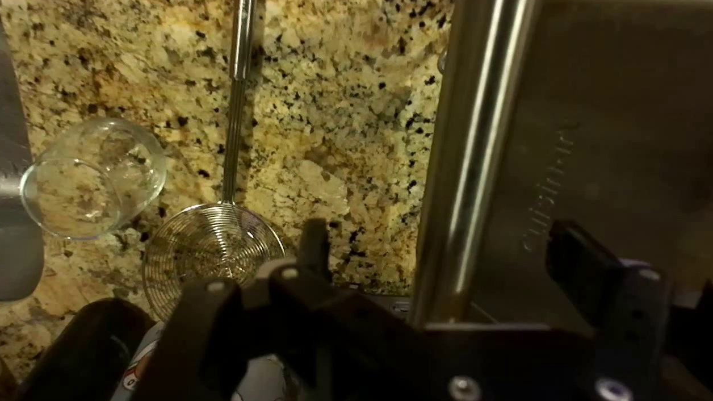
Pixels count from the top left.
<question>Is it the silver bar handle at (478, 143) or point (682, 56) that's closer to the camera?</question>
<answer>silver bar handle at (478, 143)</answer>
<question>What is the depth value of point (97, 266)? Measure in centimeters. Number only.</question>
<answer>45.5</answer>
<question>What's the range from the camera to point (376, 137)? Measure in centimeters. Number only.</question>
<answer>41.7</answer>
